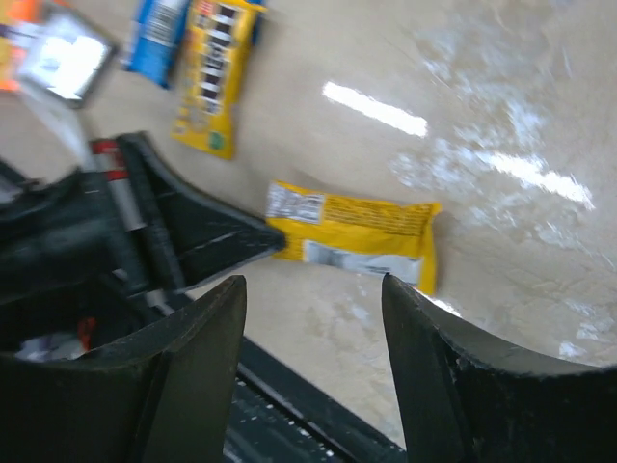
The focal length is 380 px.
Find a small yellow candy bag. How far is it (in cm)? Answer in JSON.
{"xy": [357, 235], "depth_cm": 25.3}
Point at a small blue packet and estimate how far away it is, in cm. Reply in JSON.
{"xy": [155, 42], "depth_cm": 32.4}
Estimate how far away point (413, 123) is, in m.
0.263
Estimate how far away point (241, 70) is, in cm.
30.9
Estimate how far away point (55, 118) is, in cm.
18.6
